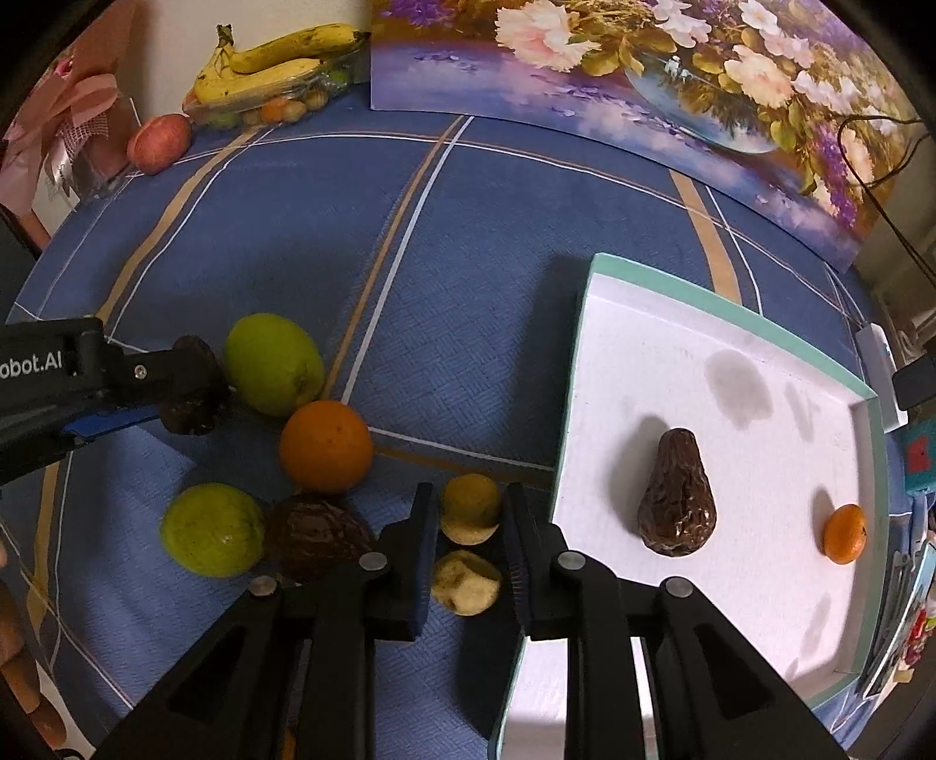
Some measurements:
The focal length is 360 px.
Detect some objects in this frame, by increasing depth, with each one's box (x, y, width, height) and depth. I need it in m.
1. green fruit: [160, 483, 104, 95], 0.097 m
2. dark brown wrinkled avocado: [264, 493, 110, 89], 0.107 m
3. dark brown wrinkled avocado: [638, 429, 79, 128], 0.112 m
4. orange fruit: [279, 400, 95, 95], 0.117 m
5. dark brown wrinkled avocado: [159, 335, 71, 101], 0.118 m
6. green fruit: [224, 313, 101, 104], 0.123 m

